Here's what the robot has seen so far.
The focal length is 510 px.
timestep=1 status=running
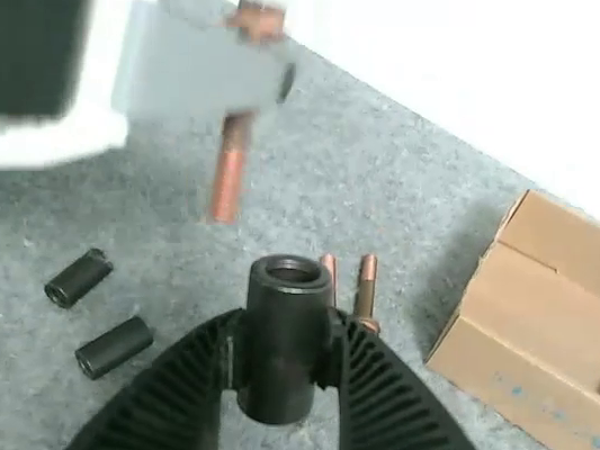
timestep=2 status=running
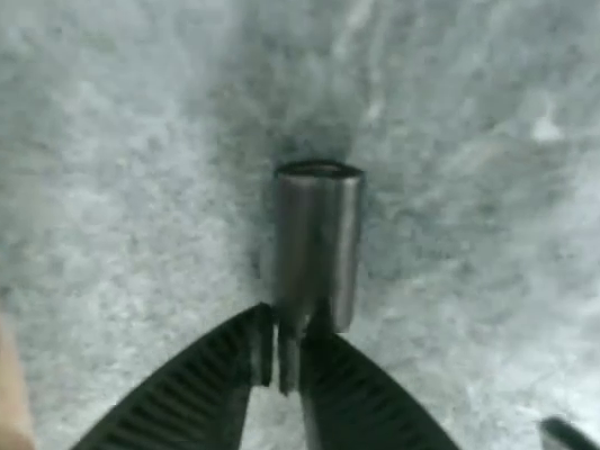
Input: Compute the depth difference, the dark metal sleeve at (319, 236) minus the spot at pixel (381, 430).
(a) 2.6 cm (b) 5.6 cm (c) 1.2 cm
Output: a
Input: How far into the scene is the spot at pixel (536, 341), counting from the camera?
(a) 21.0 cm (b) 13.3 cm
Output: b
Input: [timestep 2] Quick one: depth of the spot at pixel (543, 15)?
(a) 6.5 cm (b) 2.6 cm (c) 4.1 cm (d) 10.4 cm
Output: d
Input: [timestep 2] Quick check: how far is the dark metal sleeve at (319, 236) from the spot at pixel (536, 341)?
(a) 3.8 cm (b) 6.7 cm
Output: b
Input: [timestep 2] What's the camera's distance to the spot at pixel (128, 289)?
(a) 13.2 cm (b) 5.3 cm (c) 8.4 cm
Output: a
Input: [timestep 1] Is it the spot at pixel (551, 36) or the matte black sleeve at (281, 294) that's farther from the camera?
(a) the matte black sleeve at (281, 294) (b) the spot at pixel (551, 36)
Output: b
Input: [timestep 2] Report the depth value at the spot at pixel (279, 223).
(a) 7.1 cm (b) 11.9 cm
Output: b
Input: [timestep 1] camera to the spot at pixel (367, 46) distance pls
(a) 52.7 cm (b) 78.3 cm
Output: a
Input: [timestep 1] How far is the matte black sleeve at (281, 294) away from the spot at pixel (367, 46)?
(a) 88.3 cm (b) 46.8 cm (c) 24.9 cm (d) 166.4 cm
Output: b
